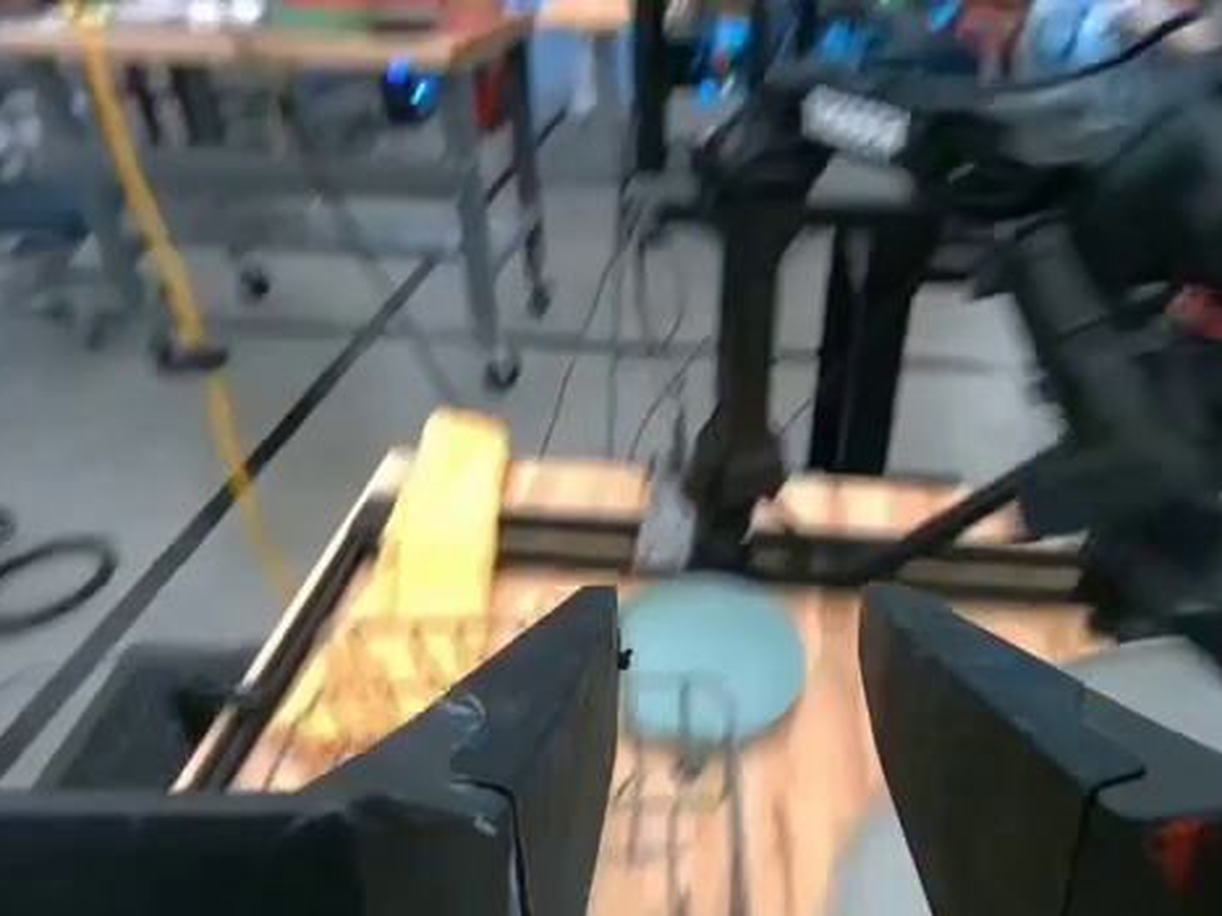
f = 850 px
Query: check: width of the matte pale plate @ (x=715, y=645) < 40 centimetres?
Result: yes
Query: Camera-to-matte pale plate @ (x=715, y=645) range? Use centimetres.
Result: approximately 78.6 centimetres
